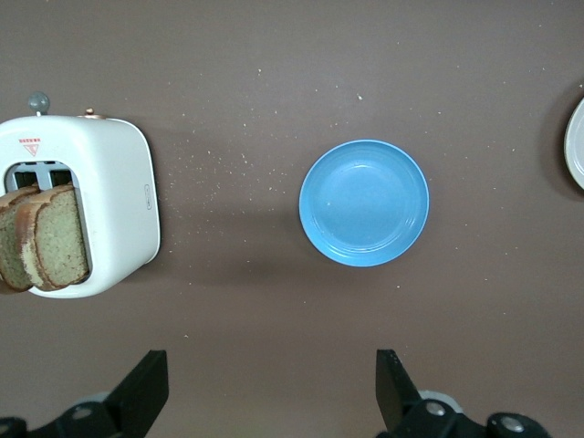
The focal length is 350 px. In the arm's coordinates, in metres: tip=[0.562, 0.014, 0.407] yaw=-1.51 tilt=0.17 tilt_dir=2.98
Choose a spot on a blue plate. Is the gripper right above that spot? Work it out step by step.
Blue plate: at (363, 193)
Where the gripper would land: (298, 197)
Offset right in the image: about 0.104 m
Offset up in the image: about 0.006 m
Image right, in the arm's axes = (cos(yaw), sin(yaw)) = (cos(-1.51), sin(-1.51)) = (0.061, -0.998)
Image up, in the arm's axes = (-sin(yaw), cos(yaw)) = (0.998, 0.061)
Move = offset right * image right + offset up * image up = 0.104 * (0.061, -0.998) + 0.006 * (0.998, 0.061) = (0.012, -0.103) m
Target = tip + move = (0.562, 0.014) + (0.012, -0.103) = (0.574, -0.089) m
Distance to move = sqrt(0.012^2 + (-0.103)^2) = 0.104 m
Lined up (within 0.02 m)? 0.104 >= 0.02, so no
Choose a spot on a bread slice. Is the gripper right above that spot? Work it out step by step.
Bread slice: at (49, 234)
Where the gripper would land: (298, 197)
Offset right in the image: about -0.255 m
Offset up in the image: about 0.003 m
Image right, in the arm's axes = (cos(yaw), sin(yaw)) = (cos(-1.51), sin(-1.51)) = (0.061, -0.998)
Image up, in the arm's axes = (-sin(yaw), cos(yaw)) = (0.998, 0.061)
Move = offset right * image right + offset up * image up = -0.255 * (0.061, -0.998) + 0.003 * (0.998, 0.061) = (-0.013, 0.255) m
Target = tip + move = (0.562, 0.014) + (-0.013, 0.255) = (0.549, 0.269) m
Distance to move = sqrt((-0.013)^2 + 0.255^2) = 0.255 m
Lined up (within 0.02 m)? 0.255 >= 0.02, so no
